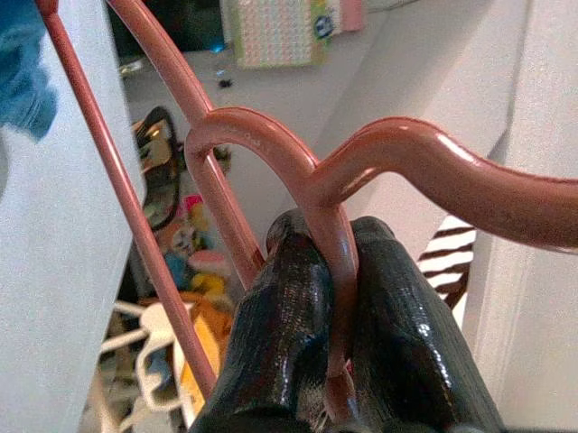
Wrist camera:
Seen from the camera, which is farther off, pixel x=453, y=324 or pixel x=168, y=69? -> Pixel x=168, y=69
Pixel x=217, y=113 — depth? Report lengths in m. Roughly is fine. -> Approx. 0.08 m
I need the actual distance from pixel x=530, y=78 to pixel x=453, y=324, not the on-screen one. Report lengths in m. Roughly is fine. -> Approx. 1.23 m
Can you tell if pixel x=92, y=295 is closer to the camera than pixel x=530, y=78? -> Yes
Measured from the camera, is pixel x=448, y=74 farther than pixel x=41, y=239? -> Yes
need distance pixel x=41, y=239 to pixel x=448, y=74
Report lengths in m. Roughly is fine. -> Approx. 1.09 m
